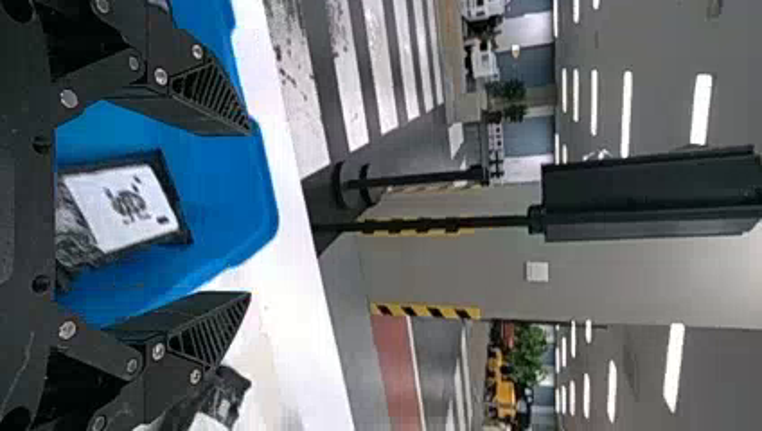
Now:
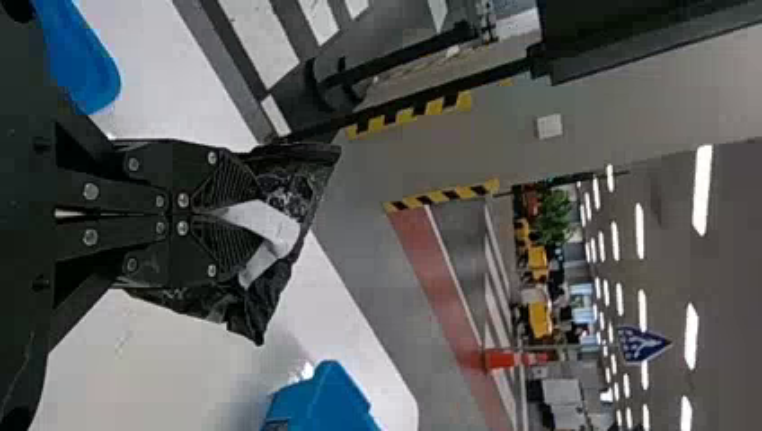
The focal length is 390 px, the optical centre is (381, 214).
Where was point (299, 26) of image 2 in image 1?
[338, 132]
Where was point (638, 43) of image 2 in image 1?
[621, 228]
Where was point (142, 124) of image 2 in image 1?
hidden
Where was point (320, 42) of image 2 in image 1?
[351, 149]
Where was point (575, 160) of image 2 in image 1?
[557, 309]
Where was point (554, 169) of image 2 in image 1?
[536, 312]
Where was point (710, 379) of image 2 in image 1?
out of view
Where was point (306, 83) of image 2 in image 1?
[331, 180]
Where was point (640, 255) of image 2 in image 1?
[610, 417]
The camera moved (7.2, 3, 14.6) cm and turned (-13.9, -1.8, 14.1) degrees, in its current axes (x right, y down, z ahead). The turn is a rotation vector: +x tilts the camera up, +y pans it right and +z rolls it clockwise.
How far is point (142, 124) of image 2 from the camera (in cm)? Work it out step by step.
In image 1: hidden, so can't triangulate
Estimated depth: about 34.9 cm
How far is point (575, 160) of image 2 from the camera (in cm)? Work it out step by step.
In image 1: (557, 309)
Lens distortion: small
With the camera's turn undone = (557, 309) rotated by (13.9, 1.8, -14.1) degrees = (575, 167)
Parallax in y = 167 - 160 = 7 px, too small to triangulate
Estimated depth: about 228.0 cm
